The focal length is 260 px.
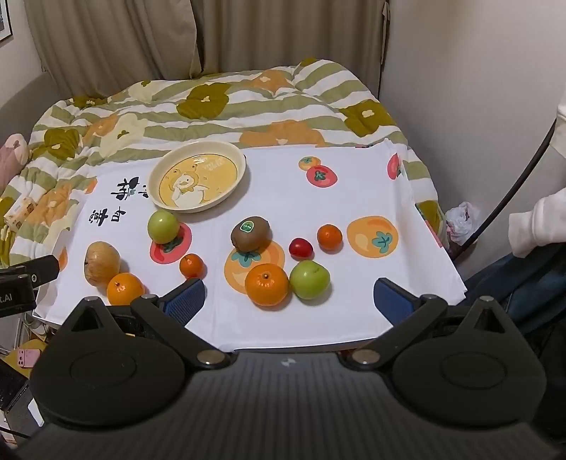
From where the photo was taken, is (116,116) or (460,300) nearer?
(460,300)

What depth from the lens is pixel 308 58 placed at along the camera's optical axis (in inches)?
47.61

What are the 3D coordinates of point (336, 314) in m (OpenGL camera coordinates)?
(0.069, -0.131, -0.342)

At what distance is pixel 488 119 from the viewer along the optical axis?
0.627 m

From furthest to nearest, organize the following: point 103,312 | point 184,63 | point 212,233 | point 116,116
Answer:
point 184,63
point 116,116
point 212,233
point 103,312

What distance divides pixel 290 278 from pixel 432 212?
53.8 cm

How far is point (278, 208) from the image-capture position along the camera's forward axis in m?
0.465

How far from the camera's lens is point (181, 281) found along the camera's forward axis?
375mm

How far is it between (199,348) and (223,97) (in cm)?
113.6

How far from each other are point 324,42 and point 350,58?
0.190m

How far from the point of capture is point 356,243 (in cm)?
41.6

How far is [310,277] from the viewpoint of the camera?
333 mm

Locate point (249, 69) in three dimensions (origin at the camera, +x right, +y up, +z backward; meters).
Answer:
(-0.221, 0.872, -1.361)

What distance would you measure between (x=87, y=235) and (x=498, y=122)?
3.720 ft

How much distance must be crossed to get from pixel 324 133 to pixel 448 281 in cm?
70.7

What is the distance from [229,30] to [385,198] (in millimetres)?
1292

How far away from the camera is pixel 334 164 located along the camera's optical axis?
1.772 feet

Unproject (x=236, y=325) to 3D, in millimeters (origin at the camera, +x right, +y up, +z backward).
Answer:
(-68, -144, -334)

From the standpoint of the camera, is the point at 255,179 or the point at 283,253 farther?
the point at 255,179

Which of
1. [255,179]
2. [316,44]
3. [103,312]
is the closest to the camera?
[103,312]

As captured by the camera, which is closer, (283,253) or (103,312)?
(103,312)

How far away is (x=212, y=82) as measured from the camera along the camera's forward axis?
109.2cm

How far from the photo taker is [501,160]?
0.606 metres
